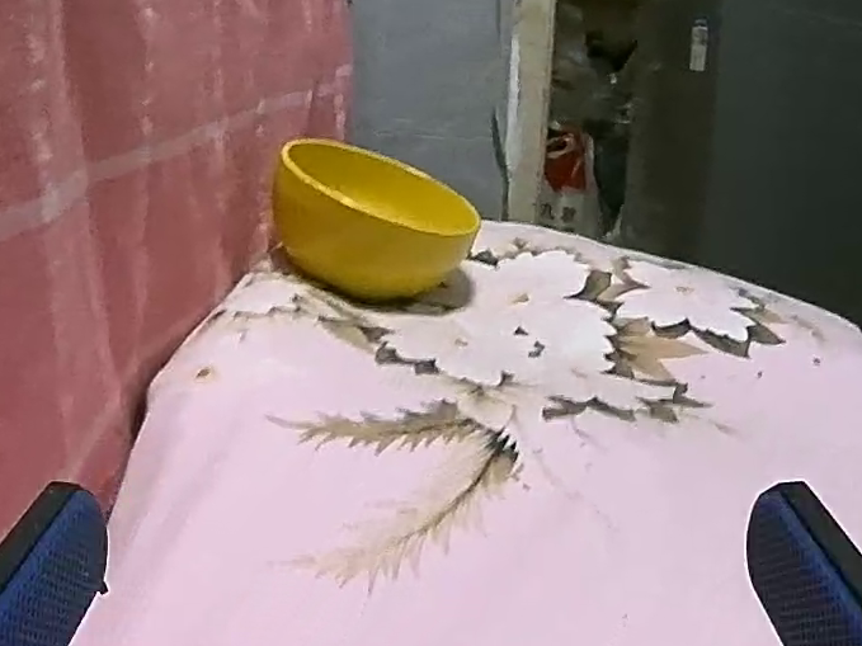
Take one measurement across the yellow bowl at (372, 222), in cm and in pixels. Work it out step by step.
True size ~ 12.6 cm
Opposite edges: (272, 189), (460, 264)
Size in the image = sqrt((460 - 272)**2 + (264 - 189)**2) = 202 px
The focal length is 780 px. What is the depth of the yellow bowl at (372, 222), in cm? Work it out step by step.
Distance = focal length * true size / size in the image = 780 * 12.6 / 202 = 48.7 cm
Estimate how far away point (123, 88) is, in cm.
31.5
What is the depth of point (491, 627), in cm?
22.9
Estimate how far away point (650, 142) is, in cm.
162.6
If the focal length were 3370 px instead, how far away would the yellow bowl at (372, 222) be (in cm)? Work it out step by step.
Distance = focal length * true size / size in the image = 3370 * 12.6 / 202 = 210.2 cm
